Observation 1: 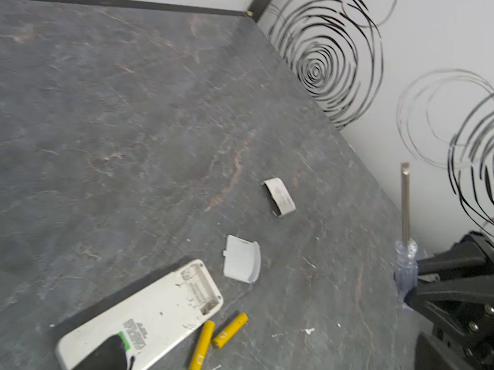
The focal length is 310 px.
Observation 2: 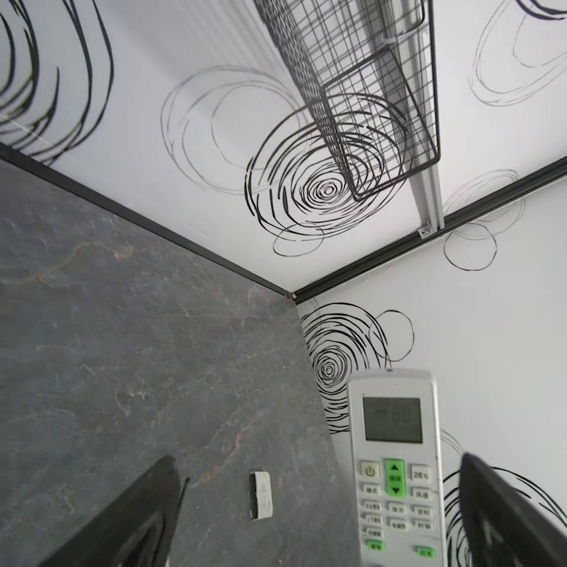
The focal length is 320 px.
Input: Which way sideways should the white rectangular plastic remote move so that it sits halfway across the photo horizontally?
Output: left
